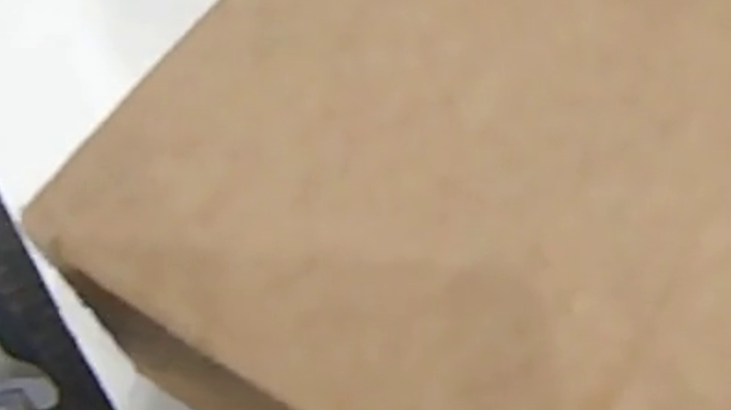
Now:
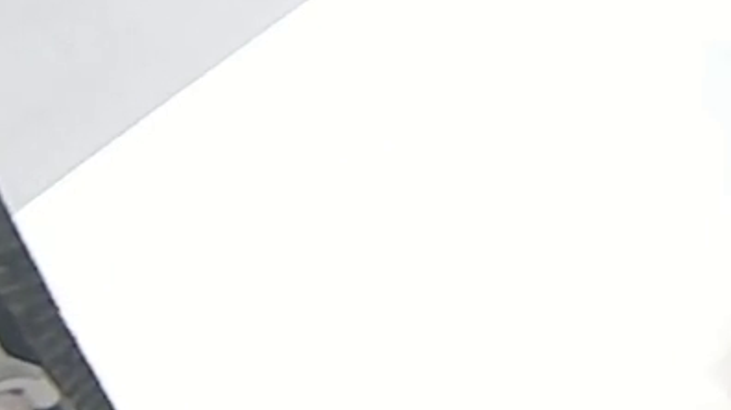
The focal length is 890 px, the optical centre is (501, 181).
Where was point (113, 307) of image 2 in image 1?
out of view
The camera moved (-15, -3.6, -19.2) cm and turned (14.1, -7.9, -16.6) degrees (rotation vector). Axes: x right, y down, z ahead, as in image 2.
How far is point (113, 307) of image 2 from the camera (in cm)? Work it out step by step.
Same point in image 1: out of view, so can't triangulate
Depth ≈ 28.6 cm
